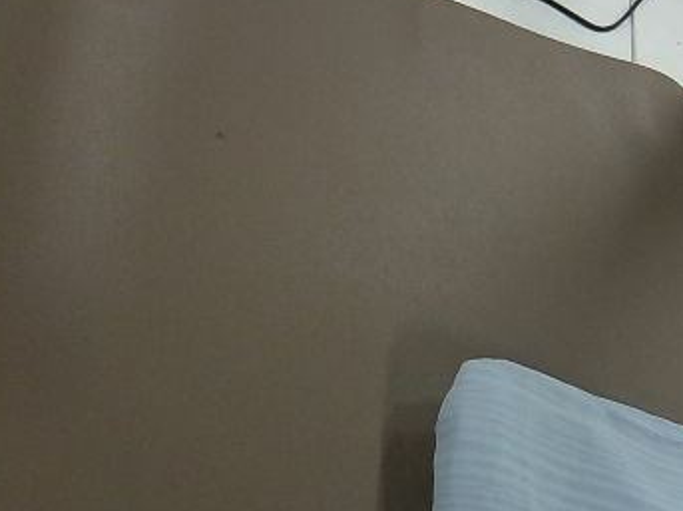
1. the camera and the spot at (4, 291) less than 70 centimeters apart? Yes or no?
Yes
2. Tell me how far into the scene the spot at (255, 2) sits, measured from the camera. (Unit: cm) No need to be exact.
Close to 41 centimeters.
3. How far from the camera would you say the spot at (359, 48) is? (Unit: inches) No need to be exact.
Roughly 17 inches.
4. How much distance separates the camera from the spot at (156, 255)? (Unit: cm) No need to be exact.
Looks like 35 centimeters.
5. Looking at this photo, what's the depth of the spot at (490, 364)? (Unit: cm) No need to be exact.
About 35 centimeters from the camera.
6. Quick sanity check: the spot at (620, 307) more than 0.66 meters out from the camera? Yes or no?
No
